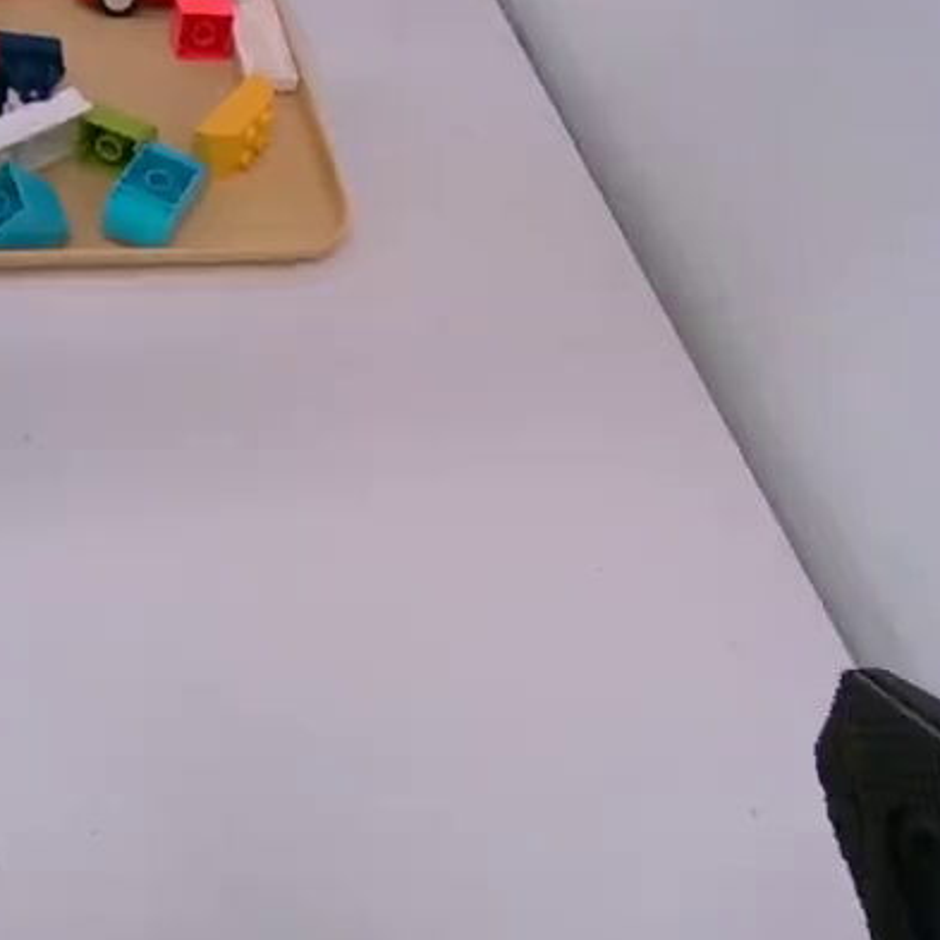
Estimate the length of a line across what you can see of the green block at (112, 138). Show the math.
True span ≈ 3.0 cm
Opposite edges: (79, 128), (138, 147)
Apparent span = √((138 - 79)² + (147 - 128)²) = 62 px
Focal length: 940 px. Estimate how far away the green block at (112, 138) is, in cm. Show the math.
Distance from the camera = focal length × true span / apparent span = 940 × 3.0 / 62 = 45.5 cm
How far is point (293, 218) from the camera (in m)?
0.50
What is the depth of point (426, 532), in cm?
41.3
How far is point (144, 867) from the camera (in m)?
0.31
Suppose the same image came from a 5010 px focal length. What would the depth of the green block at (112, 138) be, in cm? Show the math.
Distance from the camera = focal length × true span / apparent span = 5010 × 3.0 / 62 = 242.4 cm
